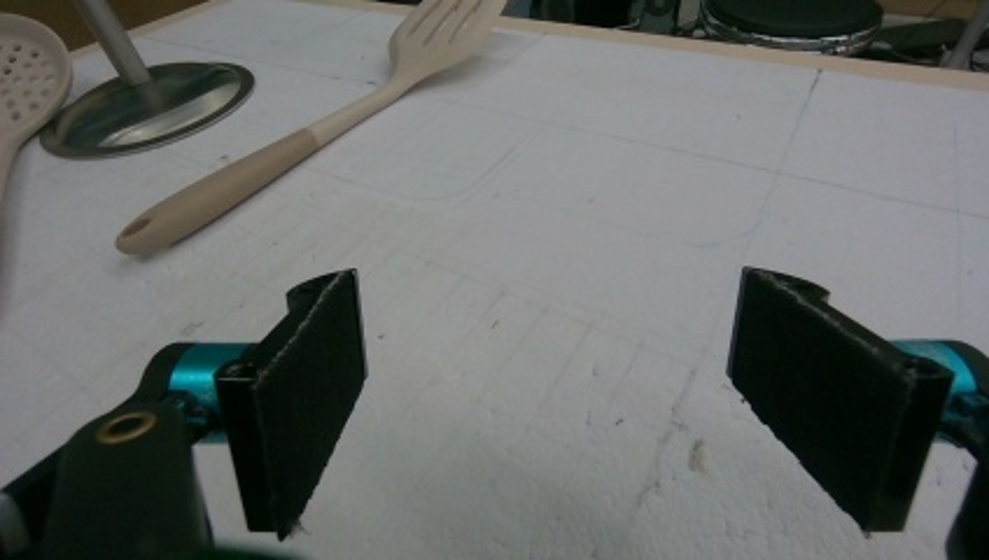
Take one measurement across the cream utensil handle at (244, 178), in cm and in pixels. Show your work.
True span ≈ 19.2 cm
Edges: (120, 248), (401, 92)
Apparent span = sqrt((401 - 120)^2 + (248 - 92)^2) = 321 px
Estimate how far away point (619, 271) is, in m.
0.21
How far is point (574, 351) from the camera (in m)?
0.19
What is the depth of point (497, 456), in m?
0.16
